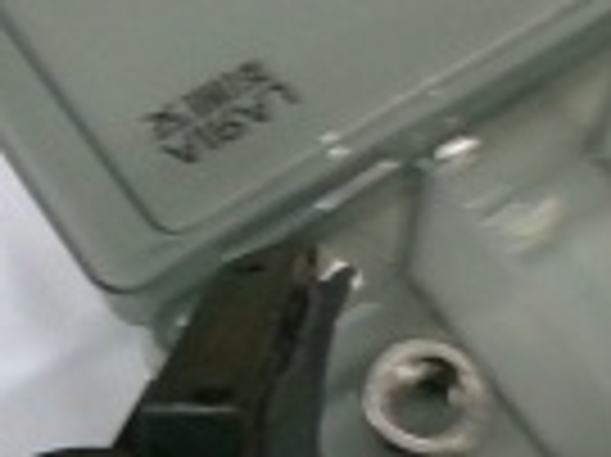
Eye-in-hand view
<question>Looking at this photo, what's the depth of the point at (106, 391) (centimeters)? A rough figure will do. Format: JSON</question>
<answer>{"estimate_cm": 18}</answer>
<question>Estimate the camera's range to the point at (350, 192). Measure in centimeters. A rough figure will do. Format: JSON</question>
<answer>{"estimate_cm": 16}</answer>
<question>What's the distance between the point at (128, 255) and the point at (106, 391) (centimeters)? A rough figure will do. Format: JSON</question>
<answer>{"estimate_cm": 3}</answer>
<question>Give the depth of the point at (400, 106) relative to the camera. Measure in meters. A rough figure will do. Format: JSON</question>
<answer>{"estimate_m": 0.18}</answer>
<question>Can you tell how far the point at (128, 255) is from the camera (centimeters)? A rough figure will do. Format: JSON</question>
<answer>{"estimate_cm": 17}</answer>
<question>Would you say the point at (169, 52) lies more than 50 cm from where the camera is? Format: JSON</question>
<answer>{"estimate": false}</answer>
